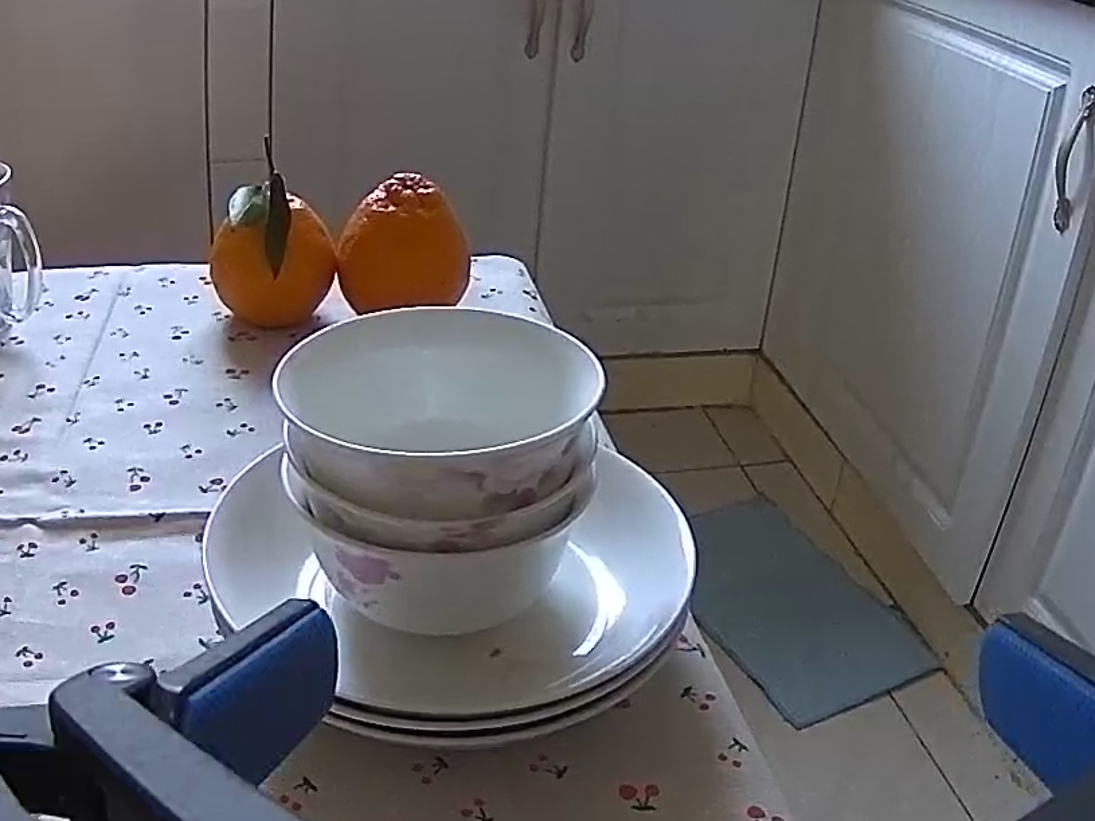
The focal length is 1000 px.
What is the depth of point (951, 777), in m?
1.01
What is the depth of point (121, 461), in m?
0.44
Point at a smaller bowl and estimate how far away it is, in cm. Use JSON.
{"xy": [371, 527], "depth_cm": 29.8}
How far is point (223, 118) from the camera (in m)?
1.19
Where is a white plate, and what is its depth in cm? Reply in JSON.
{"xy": [617, 593], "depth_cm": 37.3}
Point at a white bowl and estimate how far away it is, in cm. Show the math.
Location: (401, 587)
Edges: (312, 543), (551, 581)
Span in the image = √((551 - 312)² + (581 - 543)²) = 242 px
Physical span ≈ 8.2 cm
Distance from the camera = focal length · physical span / span in the image = 1000 · 8.2 / 242 = 33.9 cm
